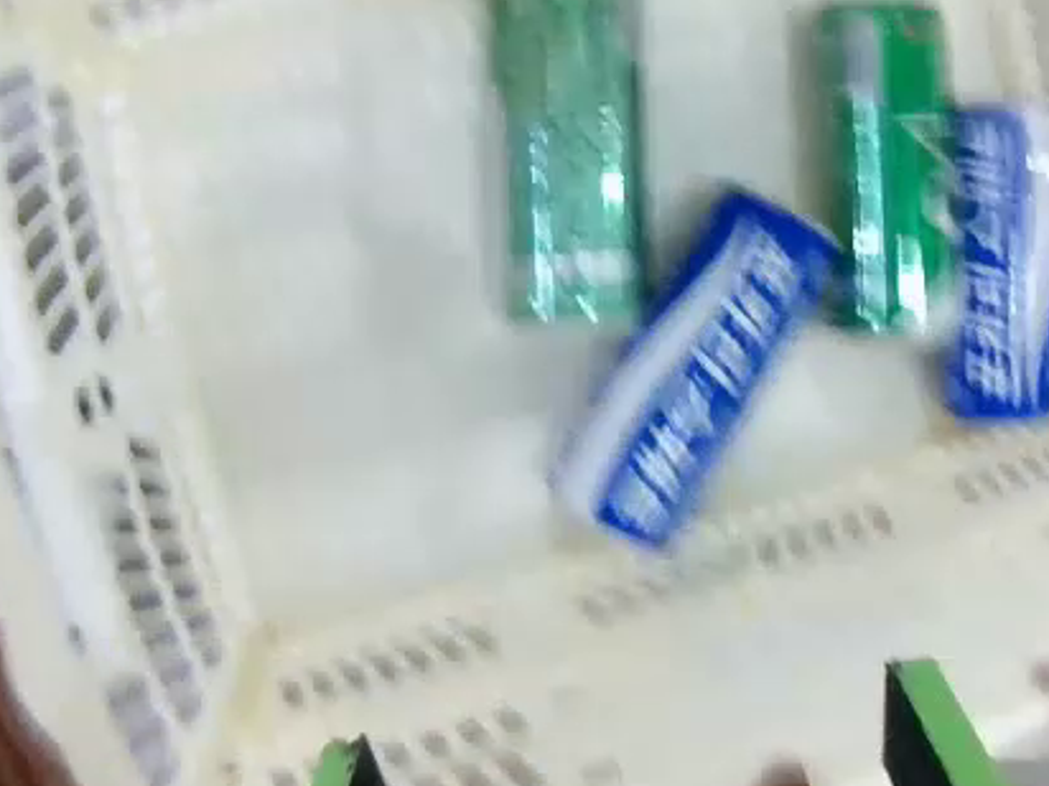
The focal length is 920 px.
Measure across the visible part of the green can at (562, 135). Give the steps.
Physical span ≈ 4.7 cm
Opposite edges: (506, 137), (641, 133)
Span in pixels = √((641 - 506)² + (137 - 133)²) = 135 px
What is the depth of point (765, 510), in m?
0.371
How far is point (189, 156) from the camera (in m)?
0.298
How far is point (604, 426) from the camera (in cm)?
32.6
